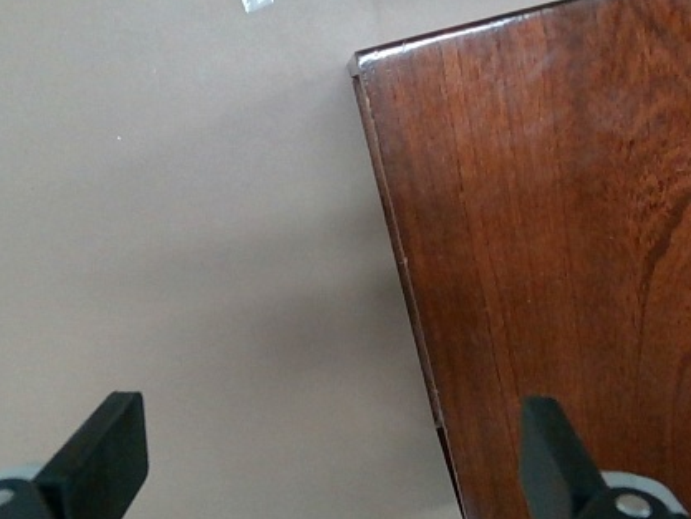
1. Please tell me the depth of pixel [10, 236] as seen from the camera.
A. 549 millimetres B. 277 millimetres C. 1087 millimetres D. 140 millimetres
A.
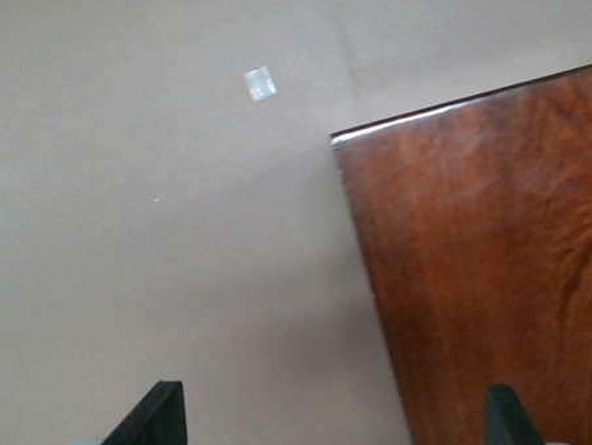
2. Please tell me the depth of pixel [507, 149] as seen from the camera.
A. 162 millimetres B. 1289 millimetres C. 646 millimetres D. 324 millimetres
D.
